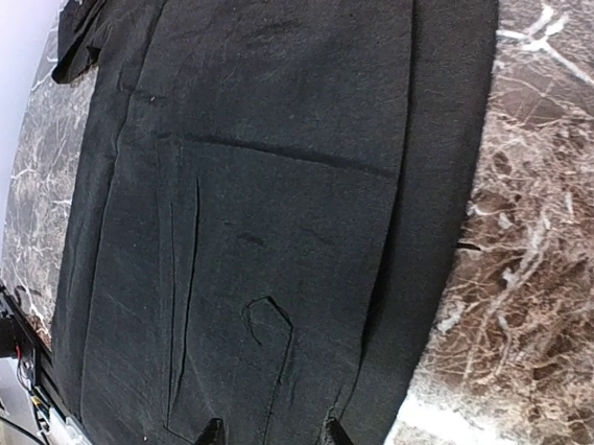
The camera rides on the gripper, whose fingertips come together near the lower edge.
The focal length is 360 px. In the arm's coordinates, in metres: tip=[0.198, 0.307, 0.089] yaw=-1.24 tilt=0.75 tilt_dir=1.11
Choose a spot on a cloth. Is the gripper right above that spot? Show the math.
Cloth: pixel (261, 210)
Going straight down, the gripper lands at: (362, 371)
Offset right in the image ≈ -0.056 m
Offset up in the image ≈ 0.080 m
Image right, in the arm's axes = (cos(yaw), sin(yaw)) = (cos(-1.24), sin(-1.24)) = (0.325, -0.946)
Image up, in the arm's axes = (-sin(yaw), cos(yaw)) = (0.946, 0.325)
Move = offset right × image right + offset up × image up = -0.056 × (0.325, -0.946) + 0.080 × (0.946, 0.325) = (0.057, 0.079) m
Goal = tip + move = (0.198, 0.307) + (0.057, 0.079) = (0.255, 0.386) m
Distance to move = √(0.057² + 0.079²) = 0.097 m
Lined up (within 0.02 m)? 0.097 ≥ 0.02, so no
